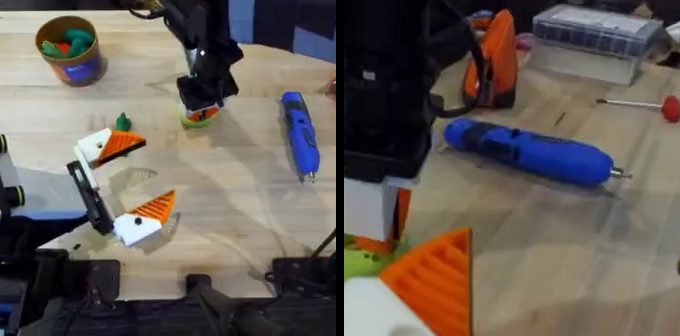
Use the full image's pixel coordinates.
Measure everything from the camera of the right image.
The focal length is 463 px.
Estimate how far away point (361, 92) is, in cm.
28.9
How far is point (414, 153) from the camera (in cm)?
30.0
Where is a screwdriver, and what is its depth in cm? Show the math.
Pixel: (529, 149)
Edge pixels: (444, 135), (622, 173)
Size in the image = sqrt((622 - 444)^2 + (173 - 135)^2) = 182 px
Real size ≈ 21.6 cm
Depth = focal length * real size / size in the image = 463 * 21.6 / 182 = 54.9 cm
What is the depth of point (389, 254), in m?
0.395
